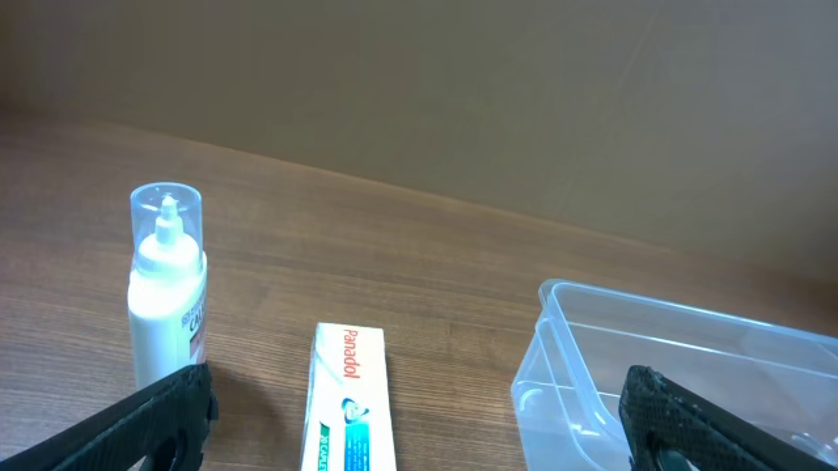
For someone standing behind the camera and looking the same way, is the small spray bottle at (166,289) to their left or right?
left

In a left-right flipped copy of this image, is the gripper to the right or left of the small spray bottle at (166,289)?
left

